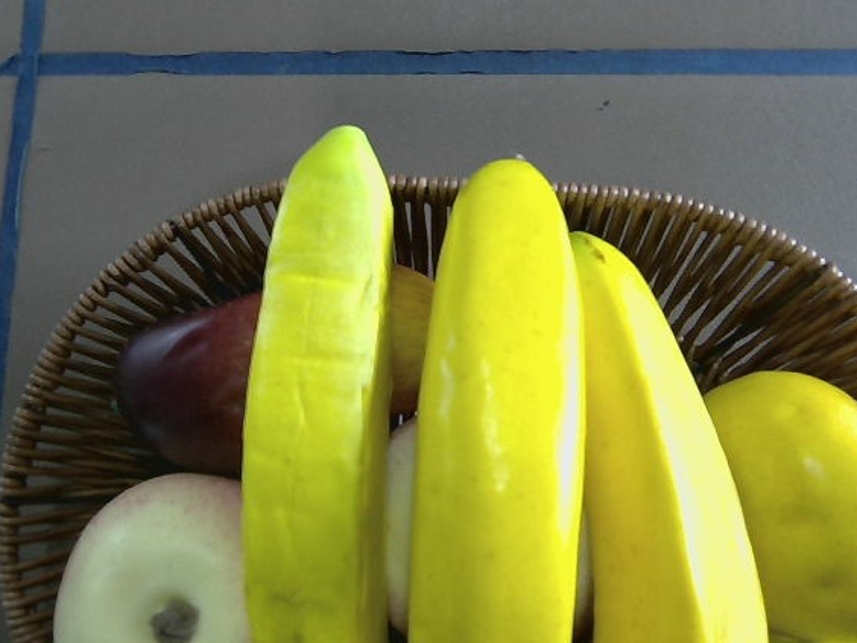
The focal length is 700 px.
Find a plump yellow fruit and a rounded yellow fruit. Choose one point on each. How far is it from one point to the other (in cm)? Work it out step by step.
Plump yellow fruit: at (318, 388), depth ~ 17.7 cm
Rounded yellow fruit: at (792, 429), depth ~ 19.0 cm
Gap in the image plane ~ 12.8 cm
Depth gap = 19.0 - 17.7 = 1.3 cm
Straight-line distance = sqrt(gap in the image plane**2 + depth gap**2) = sqrt(12.8**2 + 1.3**2) = 12.9 cm
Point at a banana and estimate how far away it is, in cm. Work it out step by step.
Pixel: (500, 411)
Opposite edges: (419, 423), (581, 432)
Span in the image = sqrt((581 - 419)**2 + (432 - 423)**2) = 162 px
Real span ~ 3.7 cm
Depth = focal length * real span / span in the image = 700 * 3.7 / 162 = 16.0 cm
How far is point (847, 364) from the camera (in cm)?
22.3
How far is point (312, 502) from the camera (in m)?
0.170
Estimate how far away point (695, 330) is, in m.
0.249
